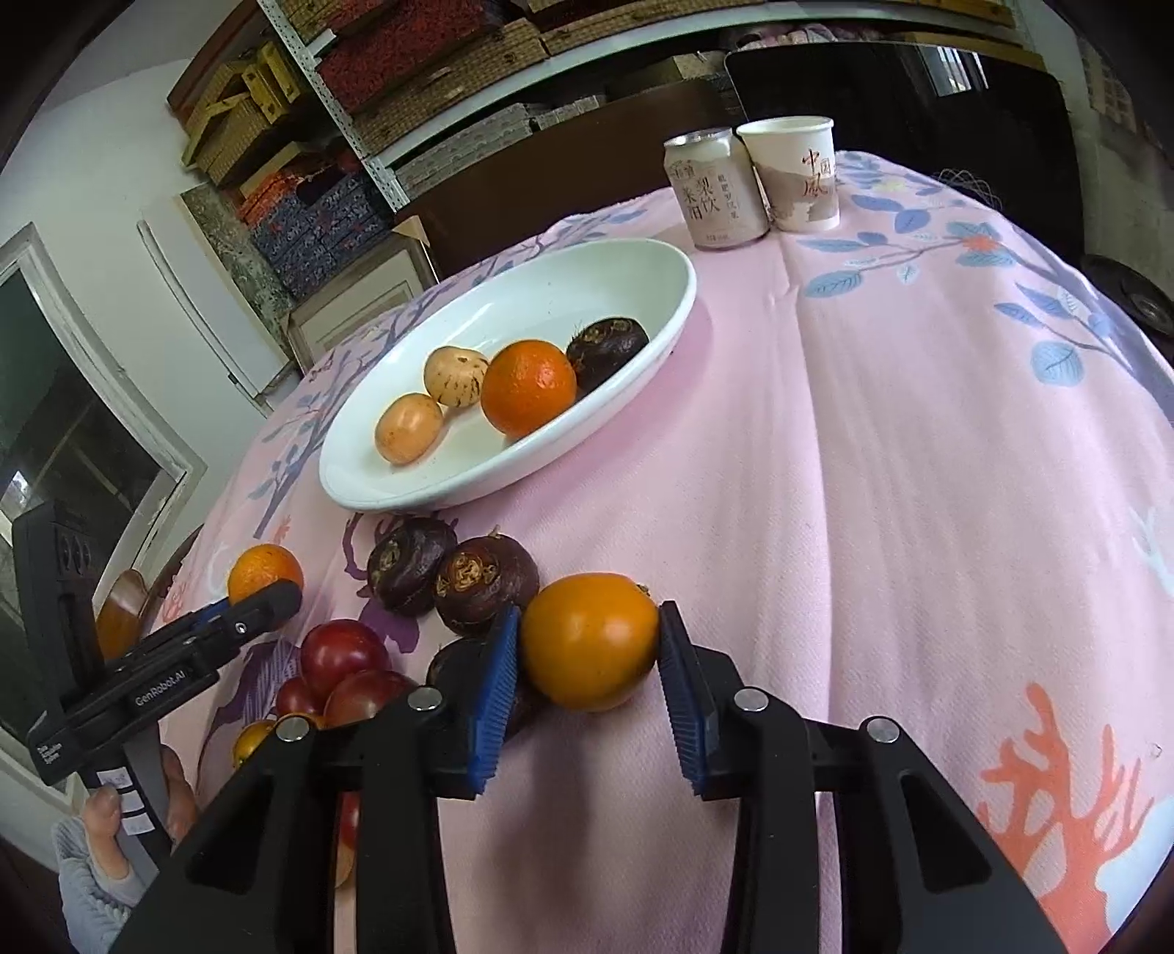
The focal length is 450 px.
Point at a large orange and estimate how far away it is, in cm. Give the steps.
Location: (527, 389)
Edges: (483, 411), (567, 359)
Apparent span = √((567 − 483)² + (411 − 359)²) = 99 px
Physical span ≈ 4.5 cm
Depth = focal length × physical span / apparent span = 450 × 4.5 / 99 = 20.5 cm
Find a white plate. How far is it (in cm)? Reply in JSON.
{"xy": [552, 296], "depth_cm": 32.3}
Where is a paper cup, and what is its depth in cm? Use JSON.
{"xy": [792, 150], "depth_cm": 20.9}
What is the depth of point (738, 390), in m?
0.19
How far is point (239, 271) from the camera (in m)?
1.05
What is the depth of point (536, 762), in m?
0.12
